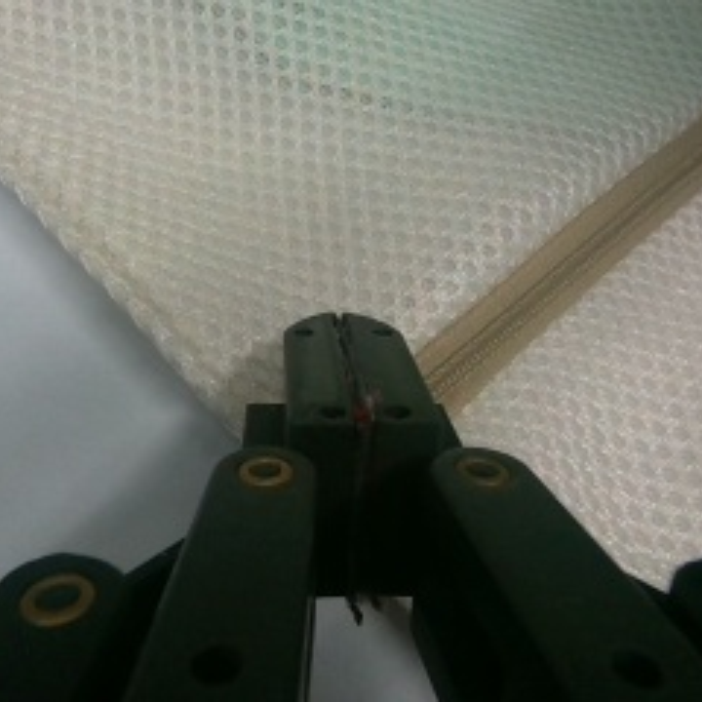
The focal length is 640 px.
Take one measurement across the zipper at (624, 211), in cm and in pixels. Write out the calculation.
True size: about 1.1 cm
Endpoints: (609, 194), (646, 236)
Size in the image = sqrt((646 - 609)^2 + (236 - 194)^2) = 56 px
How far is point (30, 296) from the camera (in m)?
0.118
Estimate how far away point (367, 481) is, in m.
0.076
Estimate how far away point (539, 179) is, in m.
0.135
